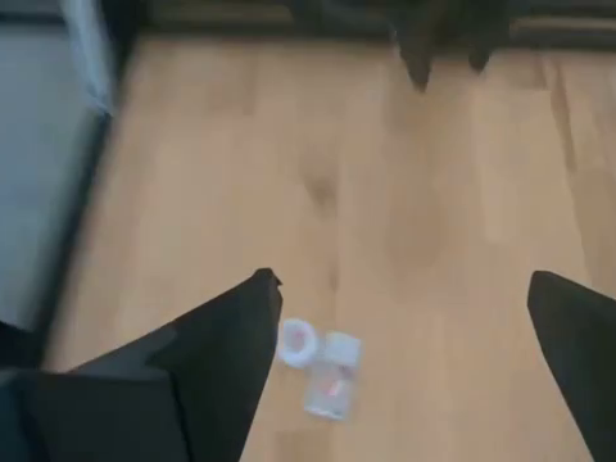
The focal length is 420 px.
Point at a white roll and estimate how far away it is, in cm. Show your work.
Position in the image: (298, 342)
Edges: (294, 365), (304, 320)
Apparent size = √((304 − 294)² + (365 − 320)²) = 46 px
Real size ≈ 3.2 cm
Distance from the camera = focal length × real size / apparent size = 420 × 3.2 / 46 = 29.2 cm
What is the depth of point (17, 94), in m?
0.44
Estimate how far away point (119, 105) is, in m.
0.44
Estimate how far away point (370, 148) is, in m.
0.43
